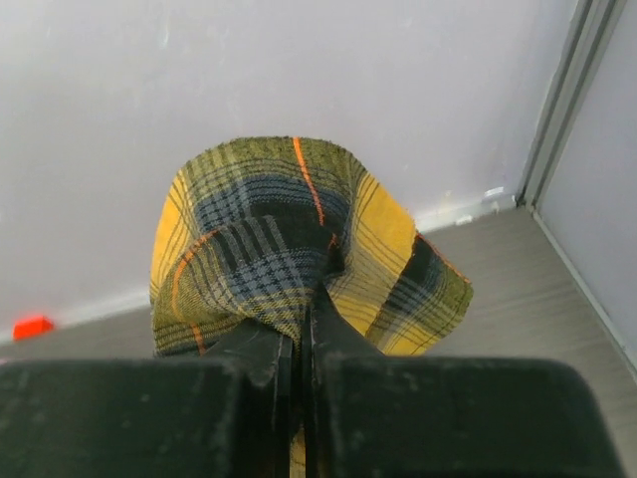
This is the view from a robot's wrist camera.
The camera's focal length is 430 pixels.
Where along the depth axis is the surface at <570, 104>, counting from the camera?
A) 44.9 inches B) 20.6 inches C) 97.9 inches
B
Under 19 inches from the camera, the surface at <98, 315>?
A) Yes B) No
B
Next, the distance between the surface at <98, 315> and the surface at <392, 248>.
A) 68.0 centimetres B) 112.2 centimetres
A
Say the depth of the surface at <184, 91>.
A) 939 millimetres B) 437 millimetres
B
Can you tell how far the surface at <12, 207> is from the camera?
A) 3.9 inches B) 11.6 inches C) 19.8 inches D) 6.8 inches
C
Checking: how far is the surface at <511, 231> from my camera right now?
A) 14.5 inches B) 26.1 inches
B
